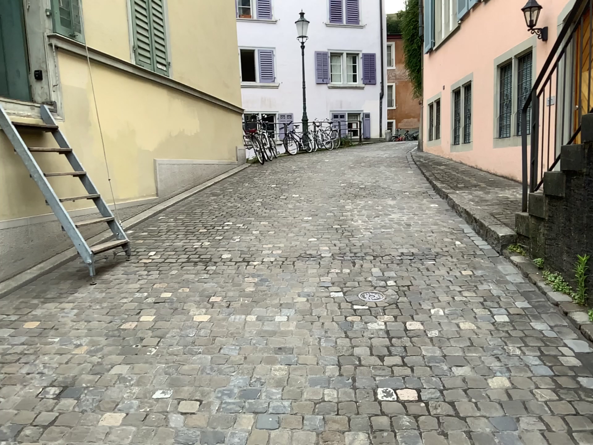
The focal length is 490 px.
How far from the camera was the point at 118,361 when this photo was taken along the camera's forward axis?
8.82 feet

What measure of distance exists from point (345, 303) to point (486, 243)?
1914 millimetres

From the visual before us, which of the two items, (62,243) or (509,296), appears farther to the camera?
(62,243)

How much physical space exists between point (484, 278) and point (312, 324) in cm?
152

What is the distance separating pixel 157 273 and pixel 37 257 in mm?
1079

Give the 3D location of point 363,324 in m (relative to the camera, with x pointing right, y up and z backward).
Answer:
(0.45, -0.64, -3.07)

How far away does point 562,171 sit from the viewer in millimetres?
3215

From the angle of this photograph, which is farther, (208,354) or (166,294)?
(166,294)

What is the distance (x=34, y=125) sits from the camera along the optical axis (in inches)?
169

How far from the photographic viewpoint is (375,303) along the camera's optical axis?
11.0 feet

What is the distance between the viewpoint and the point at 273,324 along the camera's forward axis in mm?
3094

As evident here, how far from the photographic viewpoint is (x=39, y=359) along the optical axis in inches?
107

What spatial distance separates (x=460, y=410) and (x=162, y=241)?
138 inches

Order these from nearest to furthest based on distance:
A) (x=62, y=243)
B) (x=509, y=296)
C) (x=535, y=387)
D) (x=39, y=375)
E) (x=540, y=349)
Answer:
1. (x=535, y=387)
2. (x=39, y=375)
3. (x=540, y=349)
4. (x=509, y=296)
5. (x=62, y=243)

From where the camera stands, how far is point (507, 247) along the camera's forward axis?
4.27 m

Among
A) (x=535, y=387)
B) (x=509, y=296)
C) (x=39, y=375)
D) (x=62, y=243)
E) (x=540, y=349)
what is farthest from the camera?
(x=62, y=243)

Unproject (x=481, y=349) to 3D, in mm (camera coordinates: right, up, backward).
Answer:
(1063, -710, -2736)

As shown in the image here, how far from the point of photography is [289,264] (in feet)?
13.8

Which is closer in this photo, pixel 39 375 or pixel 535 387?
pixel 535 387

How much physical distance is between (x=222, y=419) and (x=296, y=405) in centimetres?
35

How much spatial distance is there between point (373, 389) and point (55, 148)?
11.2ft

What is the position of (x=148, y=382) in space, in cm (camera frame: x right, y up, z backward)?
(-73, -81, -249)

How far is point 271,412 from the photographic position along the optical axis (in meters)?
2.24
